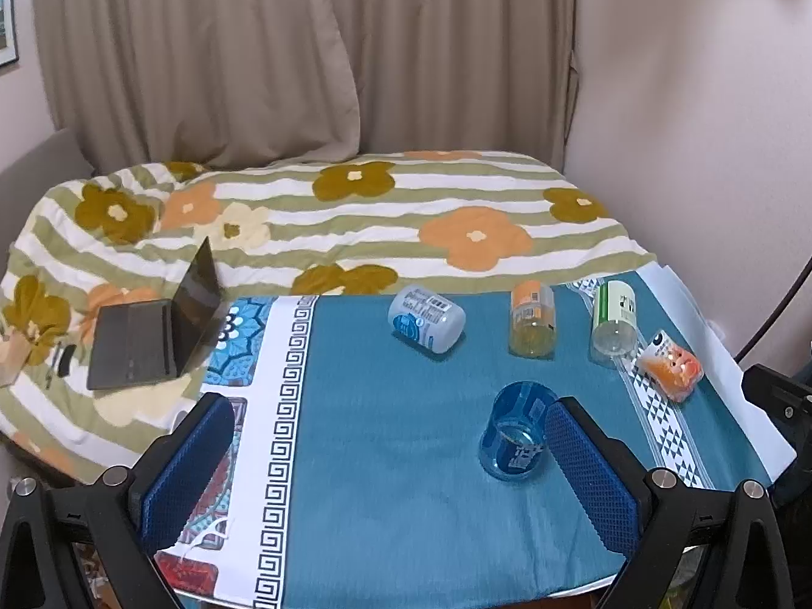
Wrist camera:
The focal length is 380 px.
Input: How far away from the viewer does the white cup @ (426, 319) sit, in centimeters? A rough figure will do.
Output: The white cup @ (426, 319) sits about 41 cm away.
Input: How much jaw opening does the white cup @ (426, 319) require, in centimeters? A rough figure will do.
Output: That'd be about 9 cm.
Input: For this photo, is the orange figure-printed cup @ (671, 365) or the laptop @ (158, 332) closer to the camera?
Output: The orange figure-printed cup is closer.
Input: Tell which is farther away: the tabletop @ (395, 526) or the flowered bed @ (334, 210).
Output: The farther one is the flowered bed.
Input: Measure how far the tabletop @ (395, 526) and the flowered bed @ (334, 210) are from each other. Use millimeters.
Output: 892 mm or so.
